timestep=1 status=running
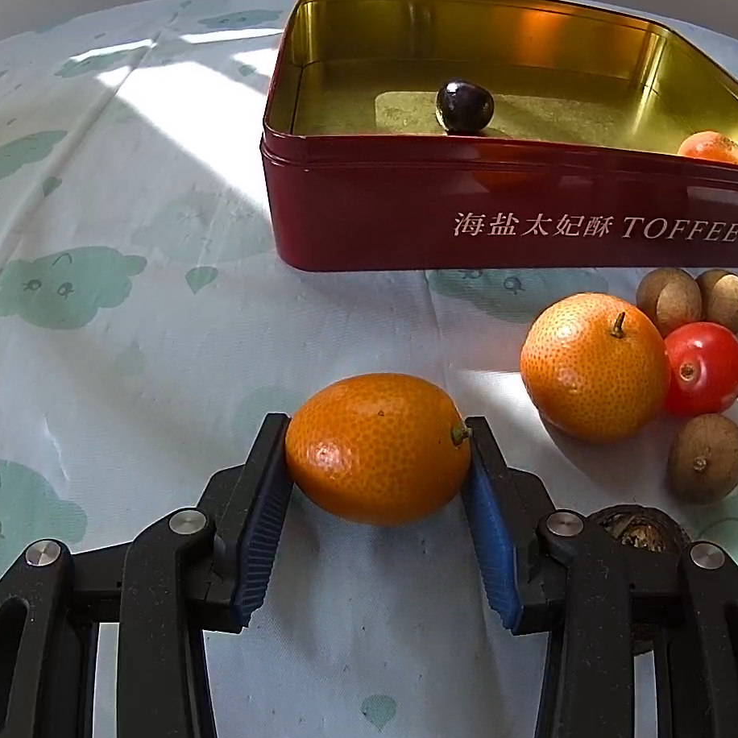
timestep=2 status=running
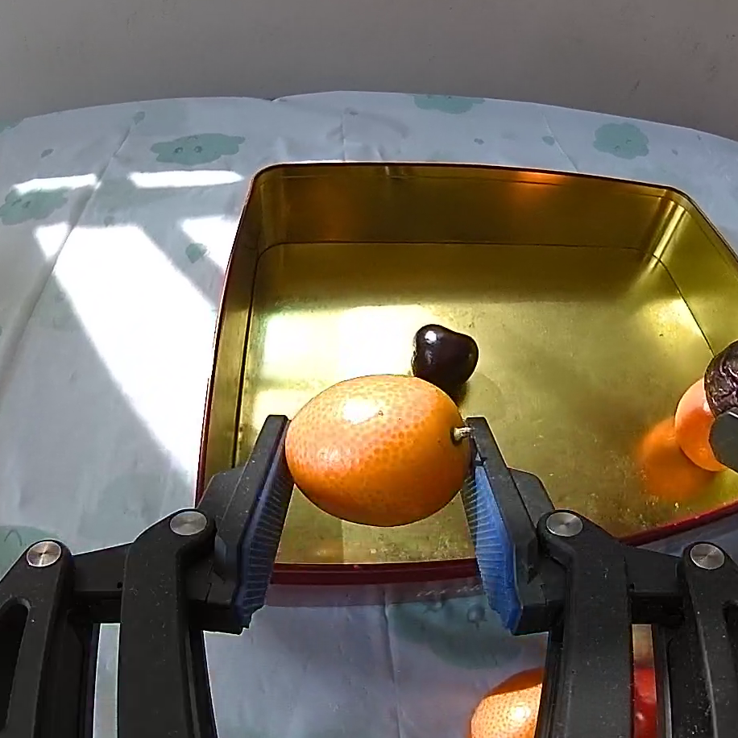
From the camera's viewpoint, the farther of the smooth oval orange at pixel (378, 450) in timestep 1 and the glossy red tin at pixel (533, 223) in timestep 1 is the glossy red tin.
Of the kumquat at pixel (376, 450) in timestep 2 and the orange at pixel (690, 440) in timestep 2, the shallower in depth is the kumquat.
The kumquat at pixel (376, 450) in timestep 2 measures 3.8 cm across.
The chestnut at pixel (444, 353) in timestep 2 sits 18.9 cm from the camera.
